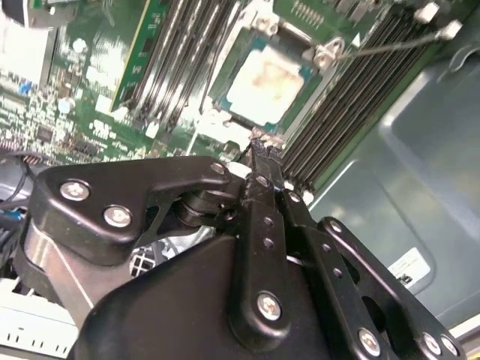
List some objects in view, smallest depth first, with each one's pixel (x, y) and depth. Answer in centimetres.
1. green RAM module: [153, 16], 16.5 cm
2. black memory slot: [336, 109], 21.9 cm
3. green motherboard: [78, 112], 22.0 cm
4. black memory slot: [343, 116], 22.5 cm
5. black memory slot: [301, 140], 23.4 cm

